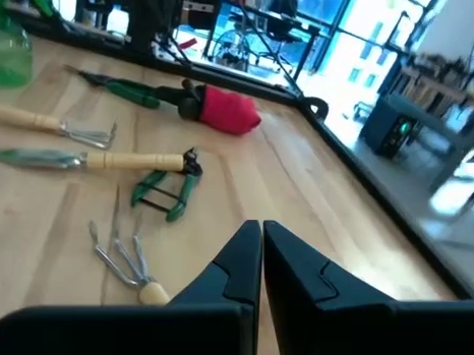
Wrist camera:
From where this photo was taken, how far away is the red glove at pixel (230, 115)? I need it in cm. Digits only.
50.0
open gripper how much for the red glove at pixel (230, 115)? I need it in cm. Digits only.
6.1
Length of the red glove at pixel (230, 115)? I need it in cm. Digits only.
8.9
